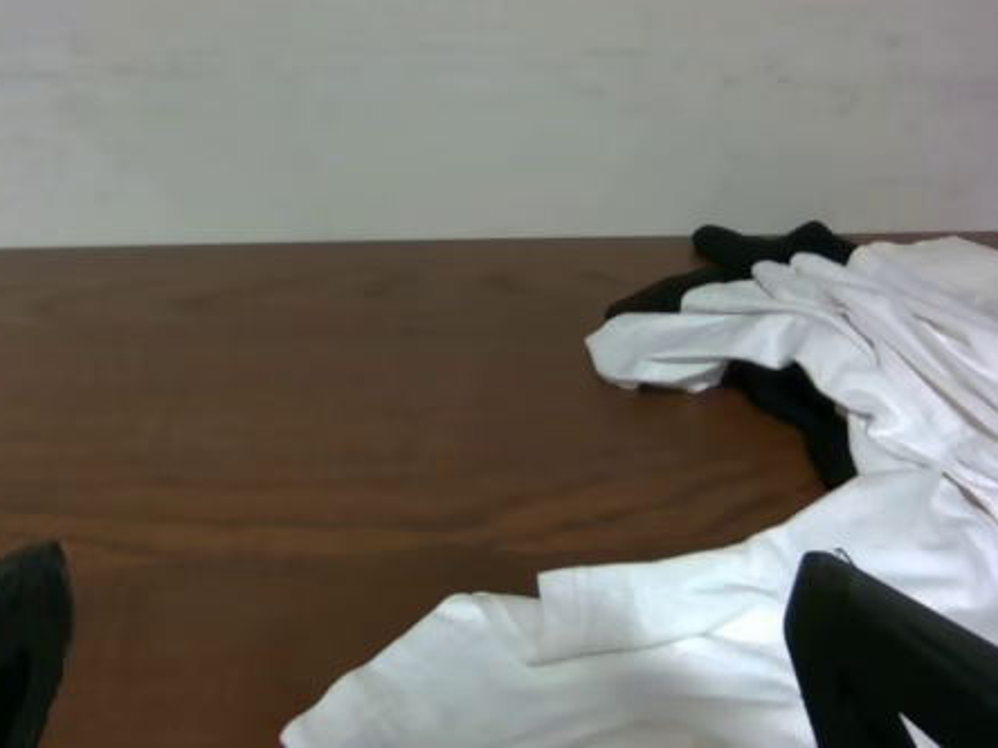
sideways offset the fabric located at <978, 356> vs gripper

276mm to the right

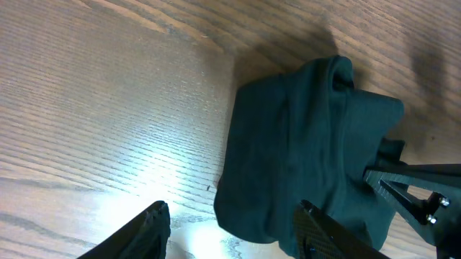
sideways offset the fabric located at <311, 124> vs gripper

68mm to the right

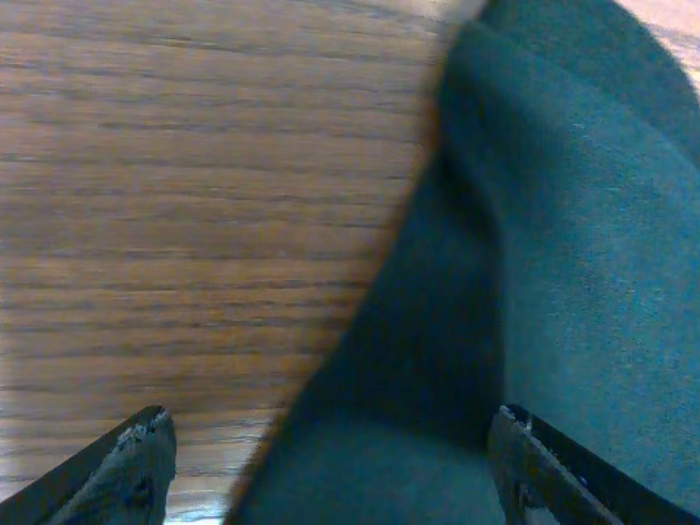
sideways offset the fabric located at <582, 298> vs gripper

53mm to the right

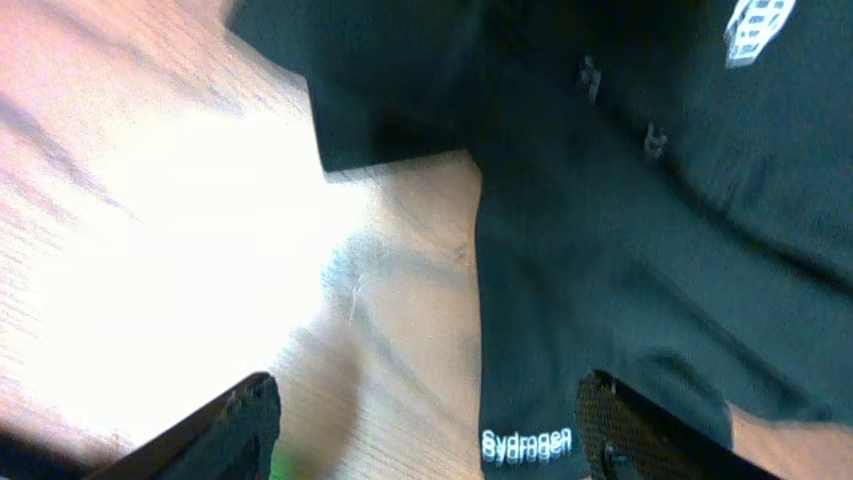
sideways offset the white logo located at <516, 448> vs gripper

52mm to the right

